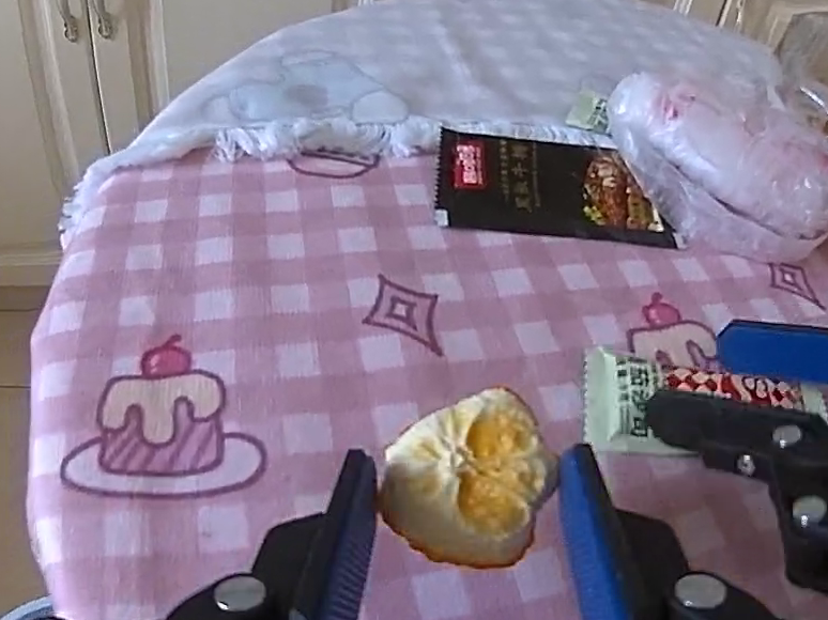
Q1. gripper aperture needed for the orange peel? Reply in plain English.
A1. 3.4 centimetres

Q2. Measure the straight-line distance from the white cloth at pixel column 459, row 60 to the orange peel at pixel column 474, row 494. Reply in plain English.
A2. The distance is about 26.1 centimetres.

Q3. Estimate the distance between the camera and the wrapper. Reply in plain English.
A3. Somewhere near 18.7 centimetres.

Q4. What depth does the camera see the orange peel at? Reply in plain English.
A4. Somewhere near 12.1 centimetres.

